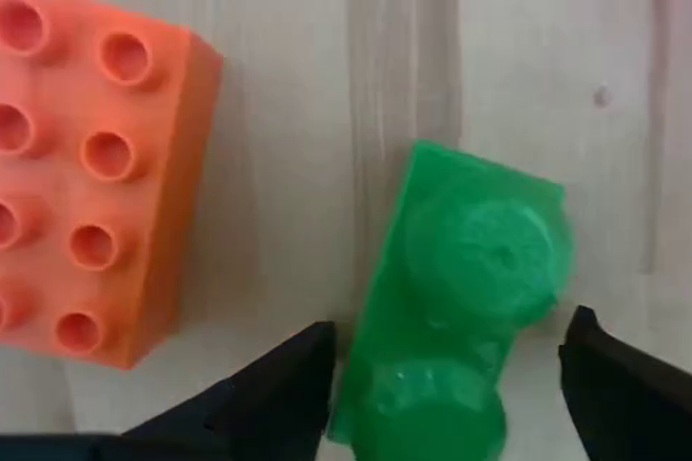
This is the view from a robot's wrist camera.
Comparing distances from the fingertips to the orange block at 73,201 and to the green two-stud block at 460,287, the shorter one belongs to the green two-stud block.
